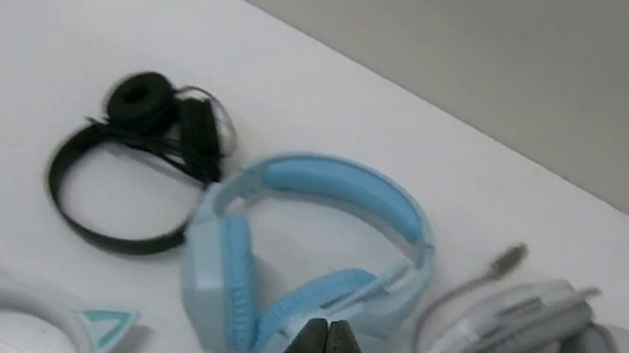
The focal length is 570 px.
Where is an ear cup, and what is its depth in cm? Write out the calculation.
Position in the image: (237, 234)
Endpoints: (236, 213), (244, 350)
Size in pixels = sqrt((244 - 236)^2 + (350 - 213)^2) = 137 px
Actual size: about 10.2 cm
Depth = focal length * actual size / size in pixels = 570 * 10.2 / 137 = 42.4 cm
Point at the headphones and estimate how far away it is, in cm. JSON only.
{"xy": [220, 281], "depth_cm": 39.4}
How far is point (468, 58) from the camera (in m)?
0.569
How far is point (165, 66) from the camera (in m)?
0.602
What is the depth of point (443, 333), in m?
0.443
